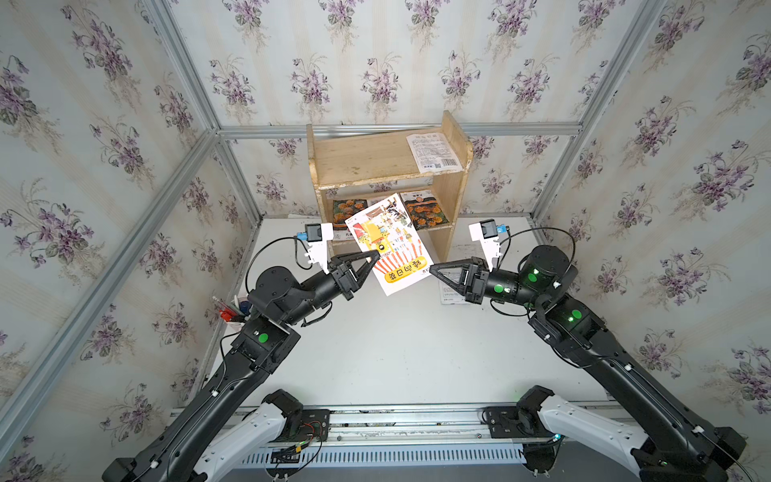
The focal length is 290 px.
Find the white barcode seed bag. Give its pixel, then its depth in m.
(430, 151), 0.782 m
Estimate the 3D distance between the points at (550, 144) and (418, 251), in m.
0.785
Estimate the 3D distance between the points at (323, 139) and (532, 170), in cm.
78.3
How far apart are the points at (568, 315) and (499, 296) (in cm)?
10.7
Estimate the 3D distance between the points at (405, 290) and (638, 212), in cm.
72.2
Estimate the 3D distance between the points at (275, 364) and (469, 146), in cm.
63.7
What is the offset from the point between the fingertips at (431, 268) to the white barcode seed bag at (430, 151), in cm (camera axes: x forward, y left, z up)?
21.3, -2.9, 29.4
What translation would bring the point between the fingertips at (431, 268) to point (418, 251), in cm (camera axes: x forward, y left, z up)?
-0.4, 2.5, 3.4
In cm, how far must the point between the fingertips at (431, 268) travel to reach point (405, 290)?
6.6
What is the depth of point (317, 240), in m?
0.518
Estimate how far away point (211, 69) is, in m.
0.828
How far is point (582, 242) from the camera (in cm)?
102.2
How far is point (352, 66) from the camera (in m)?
0.847
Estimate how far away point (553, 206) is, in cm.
117.9
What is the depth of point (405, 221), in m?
0.560
